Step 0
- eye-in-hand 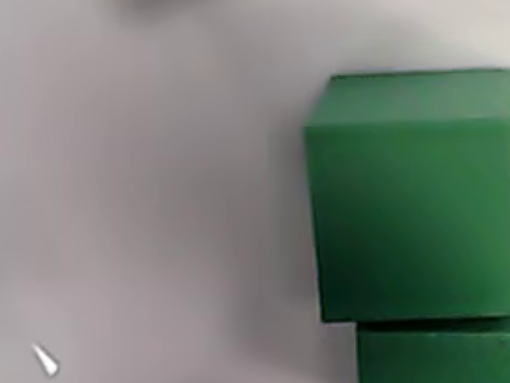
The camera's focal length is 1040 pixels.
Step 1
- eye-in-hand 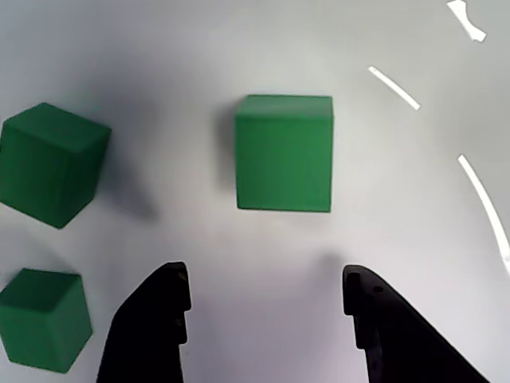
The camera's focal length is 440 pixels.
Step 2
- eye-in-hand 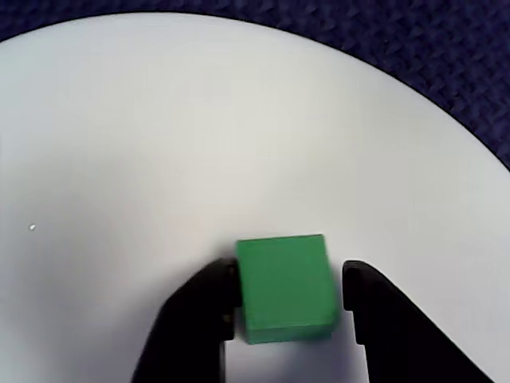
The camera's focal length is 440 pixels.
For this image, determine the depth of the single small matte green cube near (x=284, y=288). 9.8 centimetres.
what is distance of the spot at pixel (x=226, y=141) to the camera 12.2 centimetres.
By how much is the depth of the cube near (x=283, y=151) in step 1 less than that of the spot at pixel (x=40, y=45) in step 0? 3.2 centimetres.
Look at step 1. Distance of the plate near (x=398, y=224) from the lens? 11.2 centimetres.
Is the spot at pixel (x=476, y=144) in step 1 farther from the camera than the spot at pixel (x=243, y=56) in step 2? No.
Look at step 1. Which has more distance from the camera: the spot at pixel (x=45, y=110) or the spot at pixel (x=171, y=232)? The spot at pixel (x=171, y=232).
